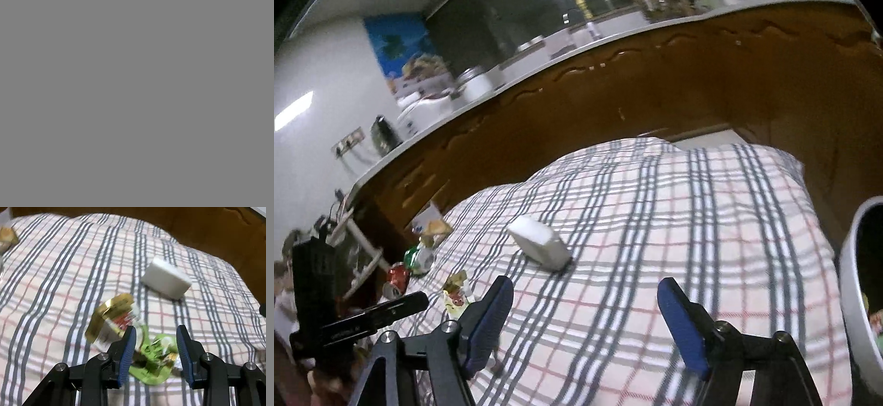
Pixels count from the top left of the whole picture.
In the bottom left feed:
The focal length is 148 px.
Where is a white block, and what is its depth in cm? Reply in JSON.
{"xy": [166, 278], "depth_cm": 24.8}
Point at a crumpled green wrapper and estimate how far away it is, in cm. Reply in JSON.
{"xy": [155, 359], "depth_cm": 16.3}
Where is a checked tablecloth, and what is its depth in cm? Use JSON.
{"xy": [66, 278], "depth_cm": 21.9}
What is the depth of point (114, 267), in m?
0.277
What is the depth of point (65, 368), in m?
0.063
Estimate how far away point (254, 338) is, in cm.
28.0
